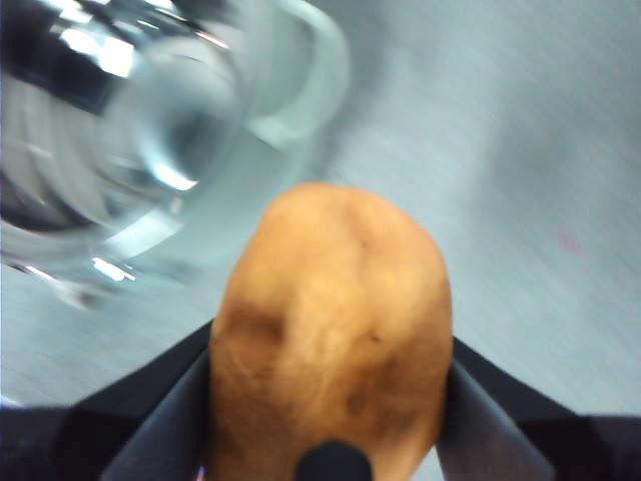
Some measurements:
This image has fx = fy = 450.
**Question:** Guess how far the spot at pixel x=547, y=33 is from the lens. Reply in plain English.
**Answer:** The distance from the camera to the spot at pixel x=547, y=33 comes out to 324mm.

**Question:** Guess how far the spot at pixel x=474, y=192 is from the lens. Reply in plain English.
**Answer:** The distance from the camera to the spot at pixel x=474, y=192 comes out to 326mm.

**Question:** Guess how far the spot at pixel x=568, y=264 is from the lens. Reply in plain English.
**Answer:** The distance from the camera to the spot at pixel x=568, y=264 comes out to 310mm.

**Question:** Guess how far the spot at pixel x=539, y=56 is from the lens. Reply in plain English.
**Answer:** The distance from the camera to the spot at pixel x=539, y=56 comes out to 324mm.

